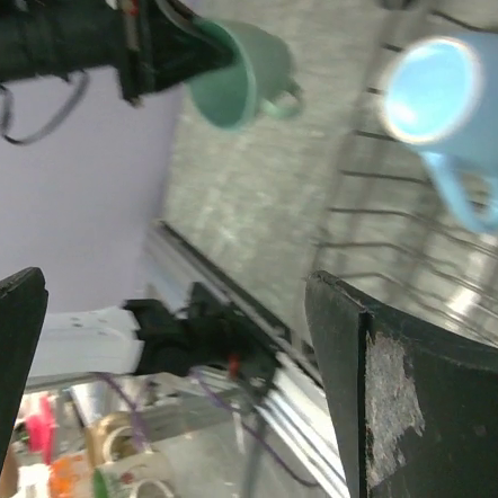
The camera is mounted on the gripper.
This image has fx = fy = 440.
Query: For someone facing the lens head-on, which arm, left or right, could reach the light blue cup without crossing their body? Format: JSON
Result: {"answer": "left"}
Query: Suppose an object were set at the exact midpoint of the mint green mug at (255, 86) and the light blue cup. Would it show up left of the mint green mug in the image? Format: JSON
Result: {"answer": "no"}
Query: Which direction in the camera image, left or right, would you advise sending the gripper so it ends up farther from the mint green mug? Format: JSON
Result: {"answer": "left"}
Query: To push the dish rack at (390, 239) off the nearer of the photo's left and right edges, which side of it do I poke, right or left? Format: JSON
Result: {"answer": "left"}
